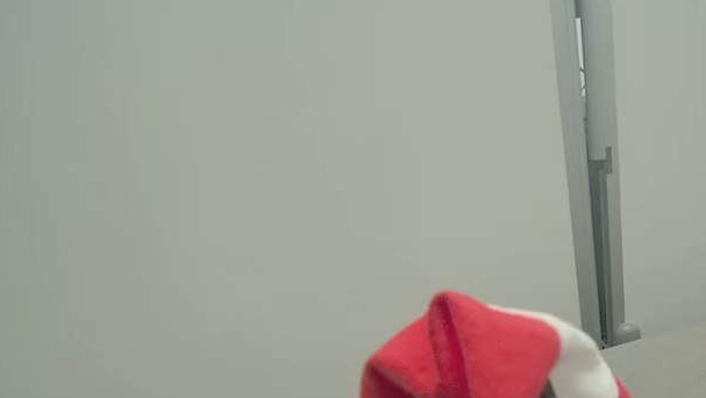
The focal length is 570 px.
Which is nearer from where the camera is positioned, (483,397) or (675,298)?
(483,397)

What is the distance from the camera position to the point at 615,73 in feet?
2.357

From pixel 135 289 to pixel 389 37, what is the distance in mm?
426

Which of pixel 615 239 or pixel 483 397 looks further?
pixel 615 239

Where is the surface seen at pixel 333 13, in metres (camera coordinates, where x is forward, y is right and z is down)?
(0.711, -0.015, -0.199)

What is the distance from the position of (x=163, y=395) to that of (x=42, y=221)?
0.248 m

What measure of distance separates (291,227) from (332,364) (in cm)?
19.6

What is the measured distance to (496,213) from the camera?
29.60 inches

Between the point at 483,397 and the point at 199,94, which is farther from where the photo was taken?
the point at 199,94

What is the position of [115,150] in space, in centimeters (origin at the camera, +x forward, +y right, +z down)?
(73.6, -25.5, -4.6)

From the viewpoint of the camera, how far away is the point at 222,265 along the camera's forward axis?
761 mm

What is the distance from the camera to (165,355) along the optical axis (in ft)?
2.562

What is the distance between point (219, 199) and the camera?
746mm

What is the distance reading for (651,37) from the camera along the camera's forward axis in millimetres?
706

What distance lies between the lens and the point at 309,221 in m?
0.753

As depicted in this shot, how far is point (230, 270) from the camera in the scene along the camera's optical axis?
762 mm

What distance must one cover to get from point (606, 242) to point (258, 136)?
47.0 cm

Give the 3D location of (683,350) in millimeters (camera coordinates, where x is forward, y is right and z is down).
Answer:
(441, 286, 126)

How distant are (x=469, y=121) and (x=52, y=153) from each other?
46.5 cm

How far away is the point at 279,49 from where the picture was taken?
0.718m

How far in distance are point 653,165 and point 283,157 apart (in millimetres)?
479
